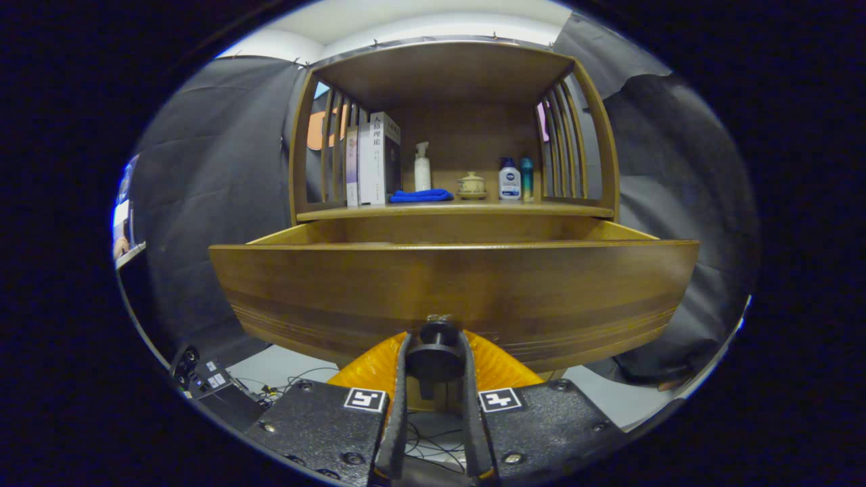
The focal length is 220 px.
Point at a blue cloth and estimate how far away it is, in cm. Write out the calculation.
Location: (421, 196)
Edges: (390, 197), (452, 194)
Apparent size = sqrt((452 - 390)^2 + (197 - 194)^2) = 62 px
True size ≈ 14.4 cm
Distance from the camera = focal length * true size / apparent size = 220 * 14.4 / 62 = 51.1 cm
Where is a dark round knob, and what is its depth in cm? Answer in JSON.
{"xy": [435, 358], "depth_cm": 10.4}
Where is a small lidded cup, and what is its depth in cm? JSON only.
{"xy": [471, 185], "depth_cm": 52.6}
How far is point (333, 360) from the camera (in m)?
0.164
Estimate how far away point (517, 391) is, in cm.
6.3
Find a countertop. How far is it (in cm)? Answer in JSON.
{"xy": [453, 210], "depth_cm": 28.5}
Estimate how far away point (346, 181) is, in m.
0.477
